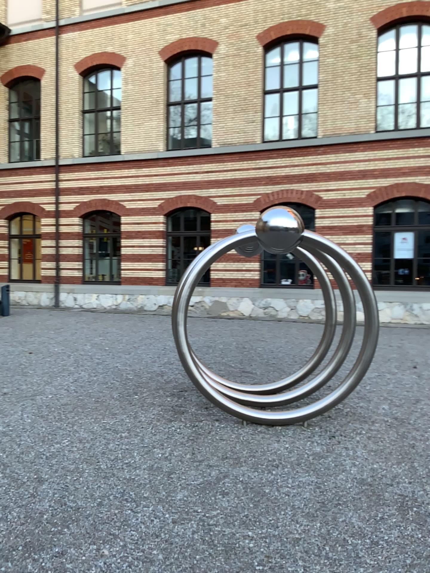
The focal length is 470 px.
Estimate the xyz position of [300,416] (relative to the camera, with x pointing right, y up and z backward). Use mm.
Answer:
(870, -1378, -4789)

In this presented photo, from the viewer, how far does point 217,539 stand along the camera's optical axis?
8.98ft

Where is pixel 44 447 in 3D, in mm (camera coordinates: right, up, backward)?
(-1433, -1418, -4008)

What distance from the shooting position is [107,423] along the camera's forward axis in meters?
4.61

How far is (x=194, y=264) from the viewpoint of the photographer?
486 cm

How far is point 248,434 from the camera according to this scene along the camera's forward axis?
4418 mm

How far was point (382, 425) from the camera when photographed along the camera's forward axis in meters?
4.61

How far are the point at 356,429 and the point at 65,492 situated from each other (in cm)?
269

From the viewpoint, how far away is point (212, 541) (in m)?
2.72

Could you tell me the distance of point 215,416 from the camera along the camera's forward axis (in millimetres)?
4895

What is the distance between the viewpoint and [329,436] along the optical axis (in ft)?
14.3

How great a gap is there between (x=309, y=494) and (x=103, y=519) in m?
1.39

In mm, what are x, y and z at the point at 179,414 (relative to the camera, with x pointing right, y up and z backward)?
(-364, -1395, -4930)

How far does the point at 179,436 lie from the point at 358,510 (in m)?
1.77

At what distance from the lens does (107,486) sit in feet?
11.0
